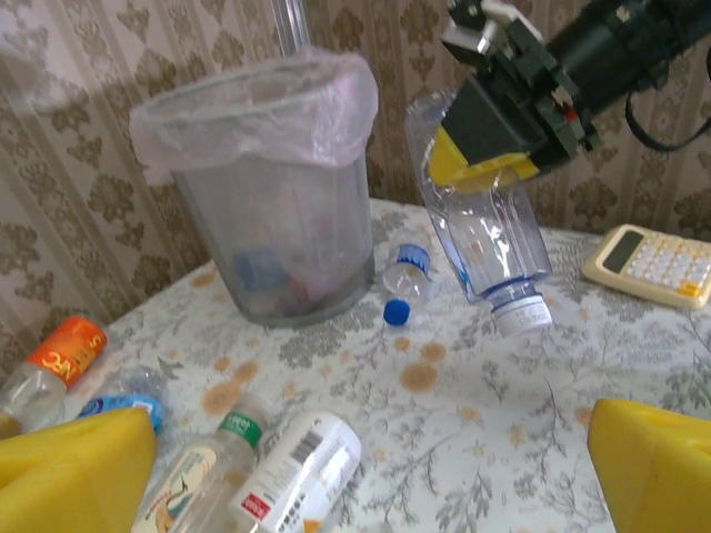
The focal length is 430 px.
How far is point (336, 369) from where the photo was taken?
49.3cm

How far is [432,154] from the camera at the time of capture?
29.5cm

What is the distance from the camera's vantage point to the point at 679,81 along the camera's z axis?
53.2 centimetres

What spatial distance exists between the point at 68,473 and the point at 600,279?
0.572 meters

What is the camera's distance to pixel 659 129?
57.0 centimetres

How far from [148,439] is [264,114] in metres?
0.339

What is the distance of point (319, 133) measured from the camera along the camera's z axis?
410 mm

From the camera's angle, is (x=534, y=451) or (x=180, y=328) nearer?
(x=534, y=451)

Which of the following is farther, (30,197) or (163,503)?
(30,197)

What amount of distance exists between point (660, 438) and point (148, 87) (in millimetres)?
728

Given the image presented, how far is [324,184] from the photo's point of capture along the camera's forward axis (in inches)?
18.08

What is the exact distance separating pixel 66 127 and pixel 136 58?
0.141m

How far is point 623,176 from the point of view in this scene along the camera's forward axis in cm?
62.7

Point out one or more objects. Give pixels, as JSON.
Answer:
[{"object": "clear plastic bottle", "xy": [494, 239]}]

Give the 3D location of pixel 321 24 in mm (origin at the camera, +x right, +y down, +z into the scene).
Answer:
(-69, -440, 781)

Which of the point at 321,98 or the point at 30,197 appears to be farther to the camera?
the point at 30,197

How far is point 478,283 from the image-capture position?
282 millimetres

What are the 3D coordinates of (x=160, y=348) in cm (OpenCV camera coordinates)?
(-26.5, 10.8, 57.4)
